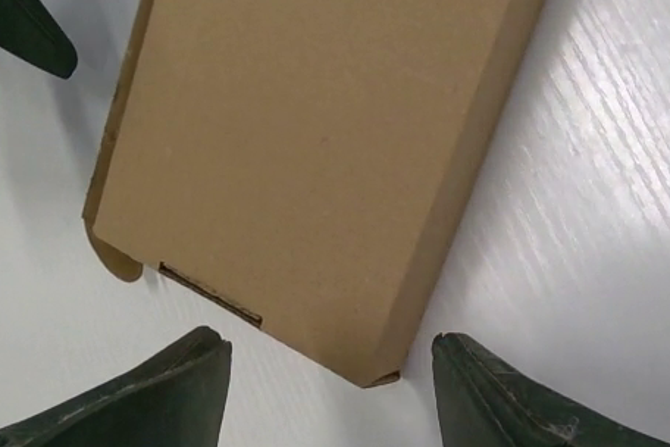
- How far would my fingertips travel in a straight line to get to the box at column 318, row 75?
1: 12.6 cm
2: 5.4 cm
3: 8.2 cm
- 3: 8.2 cm
